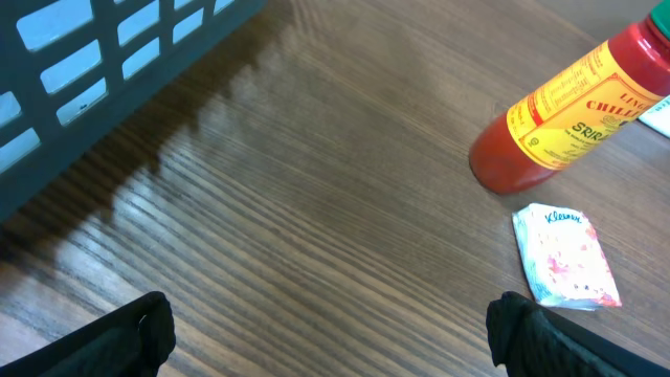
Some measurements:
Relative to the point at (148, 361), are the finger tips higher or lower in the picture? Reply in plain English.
The finger tips are higher in the picture.

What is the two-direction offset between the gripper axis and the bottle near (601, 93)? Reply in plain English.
The end effector points straight at the bottle after shifting 15.5 cm to the right and 3.6 cm up.

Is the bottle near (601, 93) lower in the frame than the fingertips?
No.

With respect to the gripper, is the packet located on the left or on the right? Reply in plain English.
For alignment with the packet, the direction of travel is right.

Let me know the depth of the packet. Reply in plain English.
In this image, the depth of the packet is roughly 23.4 cm.

